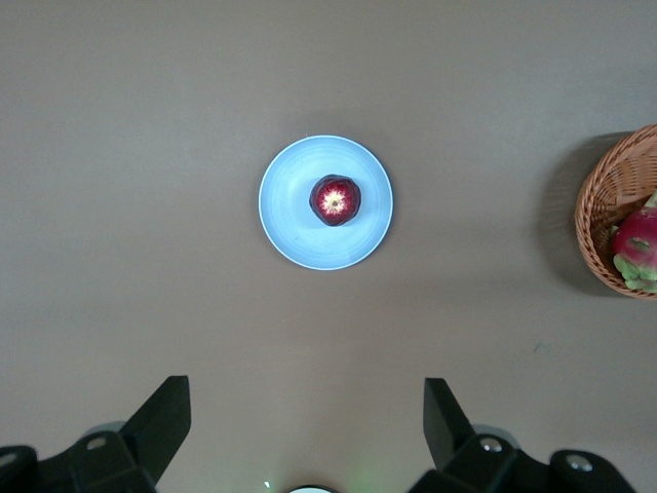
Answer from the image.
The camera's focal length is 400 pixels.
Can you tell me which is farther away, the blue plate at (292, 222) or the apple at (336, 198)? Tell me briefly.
The blue plate is farther.

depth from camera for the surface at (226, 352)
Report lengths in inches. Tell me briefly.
Depth: 26.1 in.

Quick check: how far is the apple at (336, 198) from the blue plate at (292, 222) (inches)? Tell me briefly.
About 4.4 in.

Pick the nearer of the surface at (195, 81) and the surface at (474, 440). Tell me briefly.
The nearer one is the surface at (474, 440).

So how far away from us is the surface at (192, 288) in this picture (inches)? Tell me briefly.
25.4 in from the camera.

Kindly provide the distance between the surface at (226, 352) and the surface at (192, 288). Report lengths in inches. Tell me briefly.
It comes to 4.8 in.

